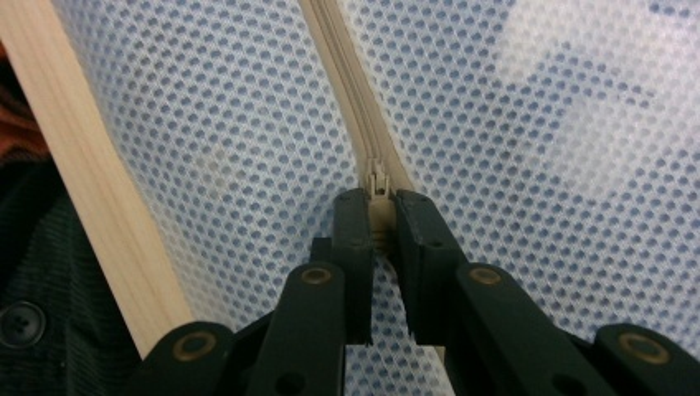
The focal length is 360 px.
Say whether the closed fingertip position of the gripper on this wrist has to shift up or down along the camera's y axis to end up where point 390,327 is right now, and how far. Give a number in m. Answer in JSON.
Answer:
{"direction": "down", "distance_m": 0.029}

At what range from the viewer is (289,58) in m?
0.092

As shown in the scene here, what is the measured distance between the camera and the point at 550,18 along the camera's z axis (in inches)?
4.53

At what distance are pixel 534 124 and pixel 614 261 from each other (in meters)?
0.054

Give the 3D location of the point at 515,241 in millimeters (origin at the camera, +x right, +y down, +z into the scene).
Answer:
(55, 15, 118)

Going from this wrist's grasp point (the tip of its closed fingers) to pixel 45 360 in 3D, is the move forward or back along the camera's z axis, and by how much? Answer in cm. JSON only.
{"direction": "forward", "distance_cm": 4.6}

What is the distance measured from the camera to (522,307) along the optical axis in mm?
60

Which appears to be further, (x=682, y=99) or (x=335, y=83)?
(x=682, y=99)

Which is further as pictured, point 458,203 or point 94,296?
point 94,296

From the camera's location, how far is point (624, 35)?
116 millimetres

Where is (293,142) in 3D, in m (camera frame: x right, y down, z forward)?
(-0.015, -0.014, 0.093)

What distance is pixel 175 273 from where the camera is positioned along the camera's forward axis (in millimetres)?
124

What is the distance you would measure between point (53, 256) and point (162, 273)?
0.075m

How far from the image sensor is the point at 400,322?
0.326ft

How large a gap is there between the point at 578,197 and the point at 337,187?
8.3 cm

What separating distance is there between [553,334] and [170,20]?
0.127 metres

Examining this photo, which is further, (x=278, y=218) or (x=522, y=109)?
(x=522, y=109)

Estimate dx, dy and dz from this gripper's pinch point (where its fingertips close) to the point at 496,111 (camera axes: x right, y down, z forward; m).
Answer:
(0.039, -0.034, 0.003)

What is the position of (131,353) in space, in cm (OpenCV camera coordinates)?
(-7.9, 5.6, 12.9)

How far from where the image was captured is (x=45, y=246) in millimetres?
161

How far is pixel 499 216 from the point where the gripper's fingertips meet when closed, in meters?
0.041

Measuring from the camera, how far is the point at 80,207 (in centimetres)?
12.4

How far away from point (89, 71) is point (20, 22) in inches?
1.24

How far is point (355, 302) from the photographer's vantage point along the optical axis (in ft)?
0.239

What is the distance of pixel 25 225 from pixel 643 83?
25.1cm
